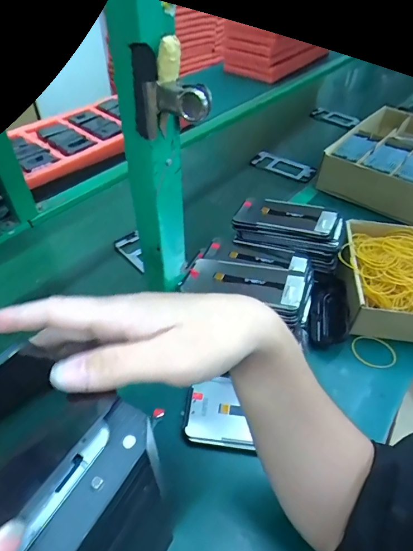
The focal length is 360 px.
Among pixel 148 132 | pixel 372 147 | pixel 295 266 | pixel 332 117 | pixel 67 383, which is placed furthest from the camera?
pixel 332 117

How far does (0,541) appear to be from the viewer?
137mm

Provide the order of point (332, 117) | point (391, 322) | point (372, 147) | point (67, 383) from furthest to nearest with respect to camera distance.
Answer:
point (332, 117), point (372, 147), point (391, 322), point (67, 383)

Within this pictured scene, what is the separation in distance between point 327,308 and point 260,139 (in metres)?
0.561

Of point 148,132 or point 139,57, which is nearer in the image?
point 139,57

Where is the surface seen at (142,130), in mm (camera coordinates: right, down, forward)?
(-59, -132, 330)

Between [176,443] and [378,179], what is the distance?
0.633 m

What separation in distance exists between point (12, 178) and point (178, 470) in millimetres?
573

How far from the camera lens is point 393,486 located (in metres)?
0.270

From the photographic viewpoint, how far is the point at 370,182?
768 mm

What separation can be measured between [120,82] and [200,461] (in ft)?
1.310

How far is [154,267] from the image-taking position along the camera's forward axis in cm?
45.8

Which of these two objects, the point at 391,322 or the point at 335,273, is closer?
the point at 391,322

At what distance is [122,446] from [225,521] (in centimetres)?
26.2

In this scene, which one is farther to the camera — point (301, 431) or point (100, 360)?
point (301, 431)

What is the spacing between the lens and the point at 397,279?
20.28 inches

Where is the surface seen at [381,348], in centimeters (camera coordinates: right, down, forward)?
(25.6, 10.7, 52.9)

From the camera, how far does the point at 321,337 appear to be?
1.736 feet

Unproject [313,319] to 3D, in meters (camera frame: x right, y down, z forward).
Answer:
(0.163, 0.067, 0.548)

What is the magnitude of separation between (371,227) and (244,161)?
507 mm

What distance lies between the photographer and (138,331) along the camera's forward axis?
0.207 meters

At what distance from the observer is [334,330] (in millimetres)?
523

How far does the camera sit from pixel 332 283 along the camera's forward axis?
561 mm
